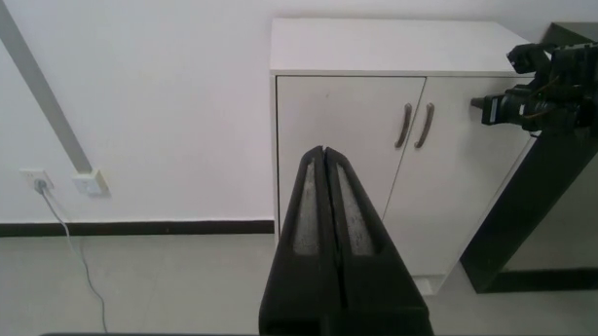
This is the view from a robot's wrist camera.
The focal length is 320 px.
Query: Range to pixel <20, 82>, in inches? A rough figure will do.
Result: 35 inches.
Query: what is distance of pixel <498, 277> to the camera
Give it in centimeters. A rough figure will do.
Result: 112 centimeters.
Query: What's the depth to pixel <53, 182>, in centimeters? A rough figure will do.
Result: 113 centimeters.
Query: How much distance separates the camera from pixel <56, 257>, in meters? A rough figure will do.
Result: 1.24 meters.
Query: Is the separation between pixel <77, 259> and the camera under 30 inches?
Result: No.
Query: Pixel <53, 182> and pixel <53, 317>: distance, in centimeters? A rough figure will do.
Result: 47 centimeters.
